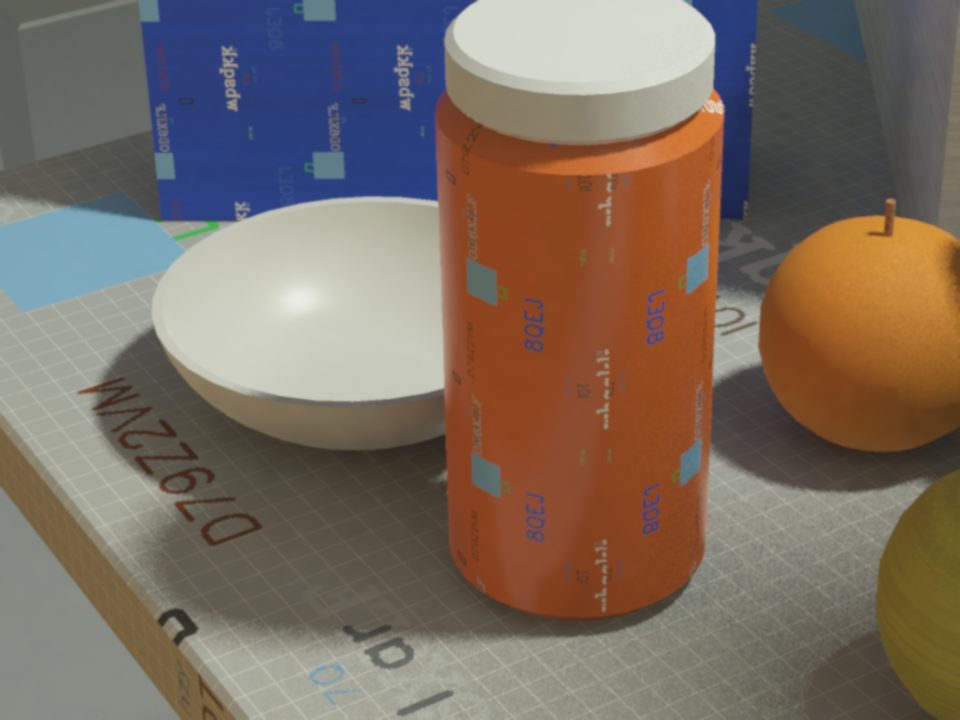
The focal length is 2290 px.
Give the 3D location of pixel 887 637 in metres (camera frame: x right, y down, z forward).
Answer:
(0.092, 0.063, 0.519)

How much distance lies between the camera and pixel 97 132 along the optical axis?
2.31 metres

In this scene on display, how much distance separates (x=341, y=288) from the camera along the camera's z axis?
0.69 meters

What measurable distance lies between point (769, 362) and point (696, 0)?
14.2cm

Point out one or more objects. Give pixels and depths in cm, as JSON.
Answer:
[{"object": "jar", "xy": [578, 298], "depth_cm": 51.5}]

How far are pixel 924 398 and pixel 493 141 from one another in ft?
0.52

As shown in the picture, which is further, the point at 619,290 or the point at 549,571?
the point at 549,571

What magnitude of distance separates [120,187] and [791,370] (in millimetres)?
270

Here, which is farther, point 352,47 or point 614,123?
point 352,47

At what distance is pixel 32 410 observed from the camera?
65.9 centimetres

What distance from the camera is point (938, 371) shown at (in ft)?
1.96

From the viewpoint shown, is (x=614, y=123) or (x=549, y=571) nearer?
(x=614, y=123)

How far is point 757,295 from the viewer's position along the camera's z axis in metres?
0.71

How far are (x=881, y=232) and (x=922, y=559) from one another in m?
0.13

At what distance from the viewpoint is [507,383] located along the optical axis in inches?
20.99

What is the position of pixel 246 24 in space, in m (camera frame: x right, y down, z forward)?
(-0.073, -0.105, 0.716)

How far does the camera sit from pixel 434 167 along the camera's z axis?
74.0 cm

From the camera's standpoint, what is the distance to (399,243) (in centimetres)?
69.4
